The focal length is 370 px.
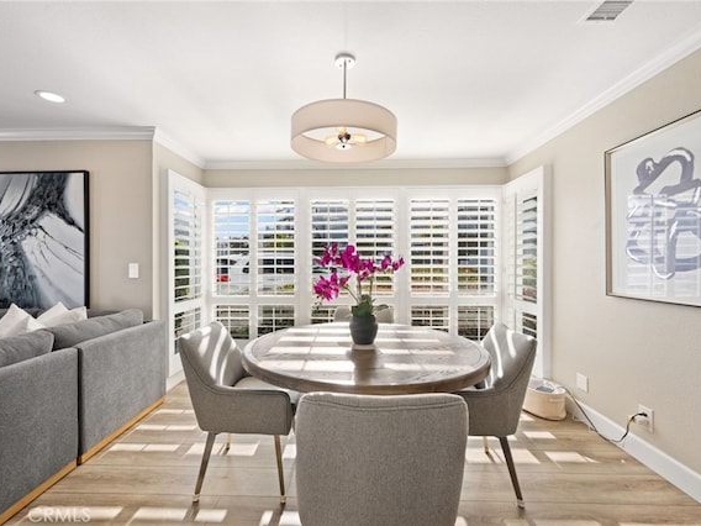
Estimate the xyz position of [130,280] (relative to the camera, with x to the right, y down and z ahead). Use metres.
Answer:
(-1.96, 0.16, 3.19)

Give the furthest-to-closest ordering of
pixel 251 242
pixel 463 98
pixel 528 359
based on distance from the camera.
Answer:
pixel 251 242, pixel 463 98, pixel 528 359

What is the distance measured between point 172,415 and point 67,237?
1.82 metres

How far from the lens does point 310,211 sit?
4.17m

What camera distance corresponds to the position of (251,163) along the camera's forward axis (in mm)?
4203

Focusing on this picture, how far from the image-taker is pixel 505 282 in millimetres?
4104

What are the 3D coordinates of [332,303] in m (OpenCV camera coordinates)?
(-0.21, 0.46, 4.22)

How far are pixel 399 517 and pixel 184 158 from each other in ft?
12.4

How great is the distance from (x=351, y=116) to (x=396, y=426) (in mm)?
1340

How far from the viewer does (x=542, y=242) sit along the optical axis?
129 inches

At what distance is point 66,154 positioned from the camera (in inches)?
125

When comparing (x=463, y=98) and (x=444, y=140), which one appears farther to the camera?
(x=444, y=140)

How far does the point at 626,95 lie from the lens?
240 cm

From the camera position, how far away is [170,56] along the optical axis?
6.67 feet

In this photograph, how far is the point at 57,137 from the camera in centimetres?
316

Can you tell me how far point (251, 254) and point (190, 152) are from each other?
126 centimetres

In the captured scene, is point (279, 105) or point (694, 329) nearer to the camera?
point (694, 329)

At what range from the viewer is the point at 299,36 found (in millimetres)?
1862

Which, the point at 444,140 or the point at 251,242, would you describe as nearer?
the point at 444,140

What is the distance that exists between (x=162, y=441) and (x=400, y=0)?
2934 mm

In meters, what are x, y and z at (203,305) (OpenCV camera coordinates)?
(-1.69, 0.48, 4.11)

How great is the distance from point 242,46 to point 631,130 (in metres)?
2.40

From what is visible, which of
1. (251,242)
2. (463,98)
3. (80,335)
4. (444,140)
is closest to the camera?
(80,335)
